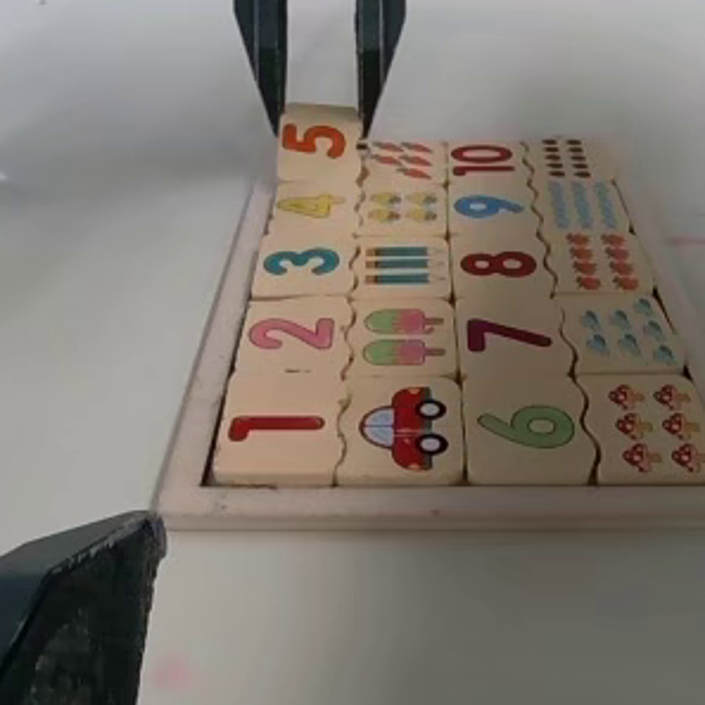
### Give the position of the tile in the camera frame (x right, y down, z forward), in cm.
(0.4, -0.2, 21.3)

